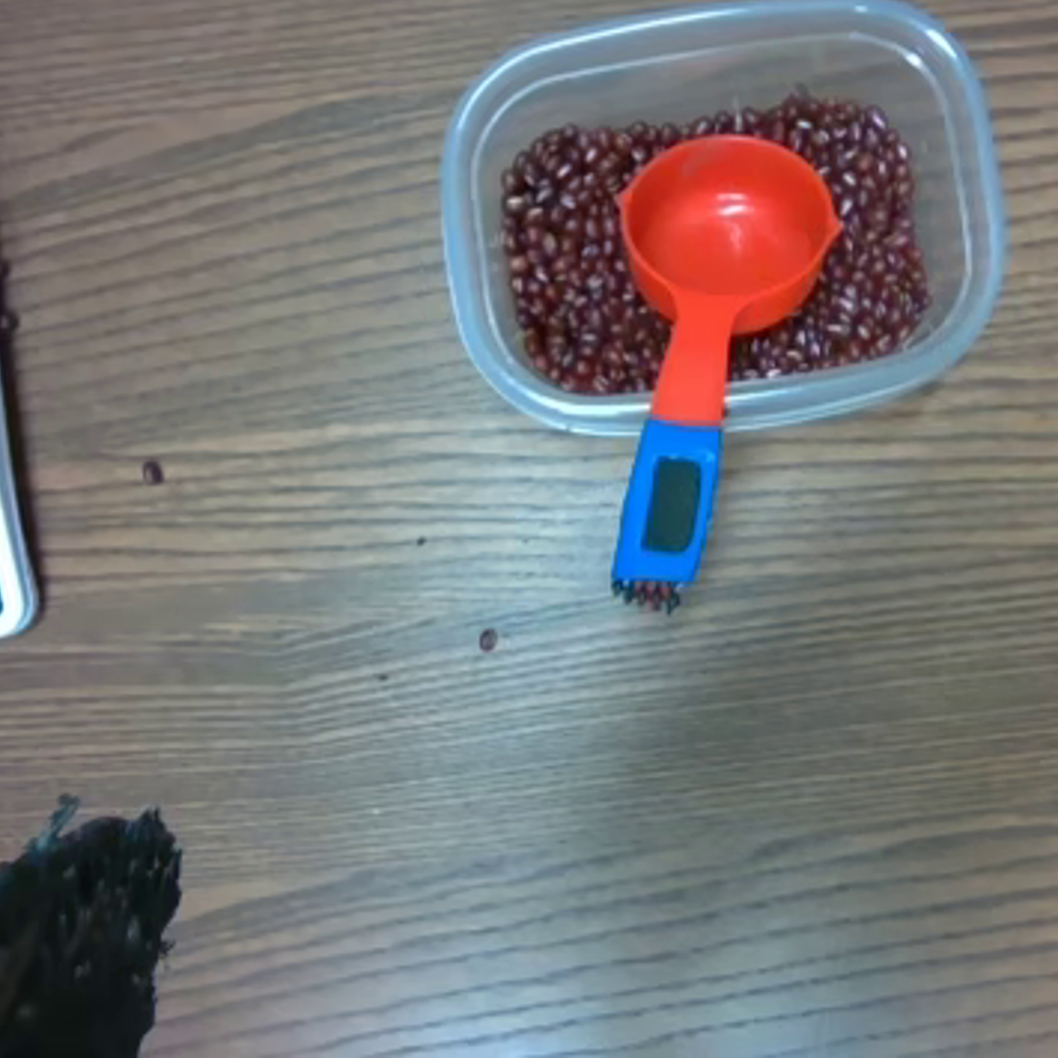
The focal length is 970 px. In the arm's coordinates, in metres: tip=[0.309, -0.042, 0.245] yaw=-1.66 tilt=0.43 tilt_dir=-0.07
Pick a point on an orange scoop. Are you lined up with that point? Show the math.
Orange scoop: pixel (728, 213)
Spot straight below the gripper: (659, 613)
Gap right in the image ≈ 0.022 m
Gap up in the image ≈ 0.134 m
Image right, in the arm's axes = (cos(yaw), sin(yaw)) = (cos(-1.66), sin(-1.66)) = (-0.089, -0.996)
Image up, in the arm's axes = (-sin(yaw), cos(yaw)) = (0.996, -0.089)
Move = gap right · image right + gap up · image up = 0.022 · (-0.089, -0.996) + 0.134 · (0.996, -0.089) = (0.132, -0.034) m
Target = tip + move = (0.309, -0.042) + (0.132, -0.034) = (0.441, -0.076) m
Distance to move = √(0.132² + (-0.034)²) = 0.136 m
Lined up (within 0.02 m)? 0.136 ≥ 0.02, so no
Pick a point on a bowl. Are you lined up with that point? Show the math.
Bowl: pixel (675, 64)
Spot straight below the gripper: (659, 613)
Gap right in the image ≈ 0.005 m
Gap up in the image ≈ 0.170 m
Image right, in the arm's axes = (cos(yaw), sin(yaw)) = (cos(-1.66), sin(-1.66)) = (-0.089, -0.996)
Image up, in the arm's axes = (-sin(yaw), cos(yaw)) = (0.996, -0.089)
Move = gap right · image right + gap up · image up = 0.005 · (-0.089, -0.996) + 0.170 · (0.996, -0.089) = (0.169, -0.020) m
Target = tip + move = (0.309, -0.042) + (0.169, -0.020) = (0.478, -0.062) m
Distance to move = √(0.169² + (-0.020)²) = 0.170 m
Lined up (within 0.02 m)? 0.170 ≥ 0.02, so no
